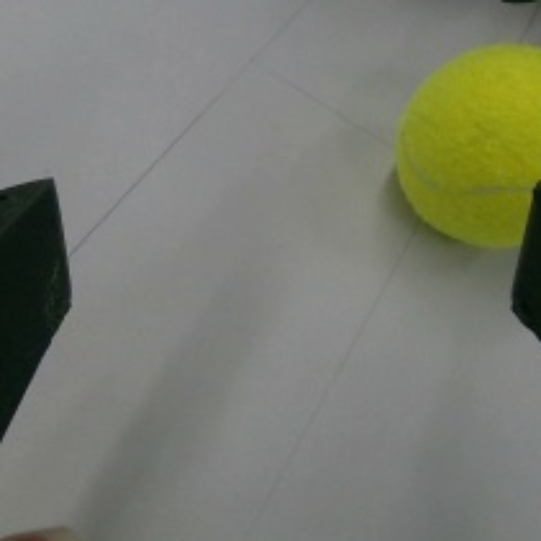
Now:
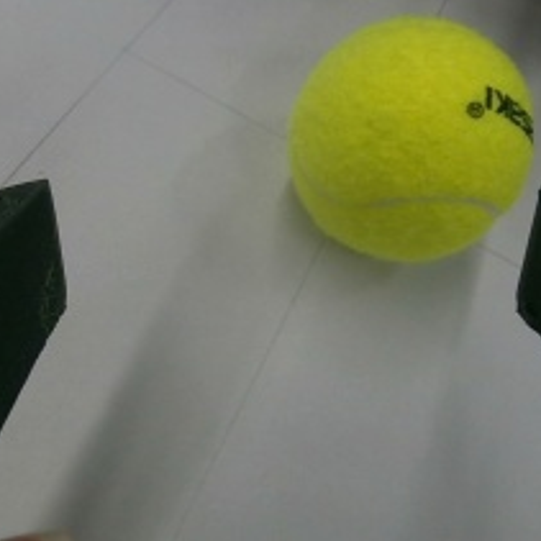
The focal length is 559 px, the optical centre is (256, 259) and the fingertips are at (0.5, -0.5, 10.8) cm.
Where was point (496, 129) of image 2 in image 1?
out of view
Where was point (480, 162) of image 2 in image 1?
out of view
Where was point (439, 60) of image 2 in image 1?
[537, 78]
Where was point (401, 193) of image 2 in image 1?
[500, 183]
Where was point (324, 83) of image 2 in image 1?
[437, 92]
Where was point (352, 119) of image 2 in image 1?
[462, 121]
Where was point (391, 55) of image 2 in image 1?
[497, 72]
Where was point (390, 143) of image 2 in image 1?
[494, 141]
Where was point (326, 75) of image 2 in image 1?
[439, 86]
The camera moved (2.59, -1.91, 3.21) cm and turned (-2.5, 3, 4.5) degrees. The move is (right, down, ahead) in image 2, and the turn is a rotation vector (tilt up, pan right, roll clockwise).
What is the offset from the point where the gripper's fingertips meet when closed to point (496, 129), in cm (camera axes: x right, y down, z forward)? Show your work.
In image 1: out of view, so can't triangulate
Estimated depth ≈ 13.0 cm
Right of the camera = (x − centre x) × depth / focal length = (496 − 256) × 13.0 / 559 = 5.6 cm
Down from the camera = (y − centre y) × depth / focal length = (129 − 259) × 13.0 / 559 = -3.0 cm
From the fingertips = (right, down, depth) − fingertips = (5.6, -3.0, 13.0) − (0.5, -0.5, 10.8) = (5.1, -2.5, 2.2) cm
Would the fingertips close on that exact spot? no
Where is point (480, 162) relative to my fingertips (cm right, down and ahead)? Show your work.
In image 1: out of view, so can't triangulate
Estimated depth ≈ 13.0 cm
Right of the camera = (x − centre x) × depth / focal length = (480 − 256) × 13.0 / 559 = 5.2 cm
Down from the camera = (y − centre y) × depth / focal length = (162 − 259) × 13.0 / 559 = -2.3 cm
From the fingertips = (right, down, depth) − fingertips = (5.2, -2.3, 13.0) − (0.5, -0.5, 10.8) = (4.7, -1.8, 2.2) cm
Would the fingertips close on that exact spot? no
